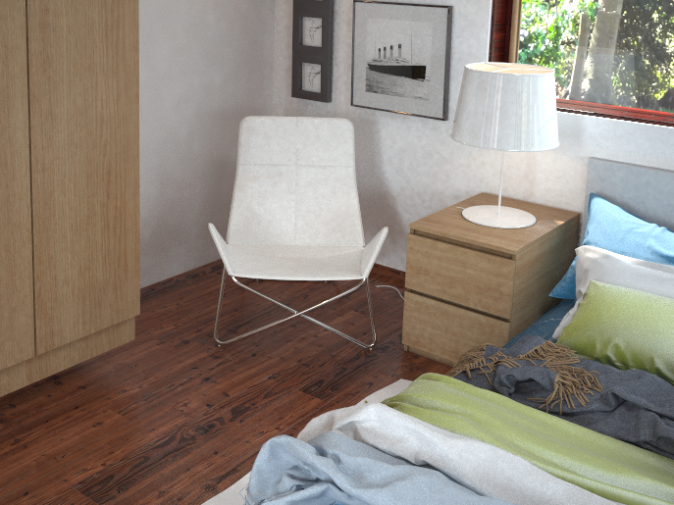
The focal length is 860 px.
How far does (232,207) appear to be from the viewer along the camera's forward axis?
3656 mm

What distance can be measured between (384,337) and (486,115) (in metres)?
1.01

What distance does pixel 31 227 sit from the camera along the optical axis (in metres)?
2.62

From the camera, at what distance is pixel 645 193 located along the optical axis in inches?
131

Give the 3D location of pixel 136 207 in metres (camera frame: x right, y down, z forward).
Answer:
(-0.69, -0.15, 2.95)

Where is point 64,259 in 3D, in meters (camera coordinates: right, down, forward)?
(-0.88, 0.02, 2.76)

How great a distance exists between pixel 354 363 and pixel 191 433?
2.47 ft

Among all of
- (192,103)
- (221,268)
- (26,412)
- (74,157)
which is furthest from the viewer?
(221,268)

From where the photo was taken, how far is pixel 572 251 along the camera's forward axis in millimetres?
3533

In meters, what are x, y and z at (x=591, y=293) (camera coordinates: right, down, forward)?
(0.80, 0.12, 2.85)

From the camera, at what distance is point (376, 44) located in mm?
3850

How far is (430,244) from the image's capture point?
3.25m

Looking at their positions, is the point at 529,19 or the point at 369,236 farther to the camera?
the point at 369,236

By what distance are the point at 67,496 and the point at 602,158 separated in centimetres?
228

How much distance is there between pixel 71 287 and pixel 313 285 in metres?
1.45

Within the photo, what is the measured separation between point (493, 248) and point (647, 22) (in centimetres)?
111

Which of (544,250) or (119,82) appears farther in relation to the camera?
(544,250)

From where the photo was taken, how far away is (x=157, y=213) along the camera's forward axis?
12.7 feet

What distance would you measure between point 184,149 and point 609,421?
2.30 meters

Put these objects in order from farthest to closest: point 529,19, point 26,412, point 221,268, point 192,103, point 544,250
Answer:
point 221,268
point 192,103
point 529,19
point 544,250
point 26,412

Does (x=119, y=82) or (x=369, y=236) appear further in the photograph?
(x=369, y=236)

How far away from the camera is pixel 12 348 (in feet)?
8.80

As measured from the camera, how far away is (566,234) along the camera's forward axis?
3.44 meters
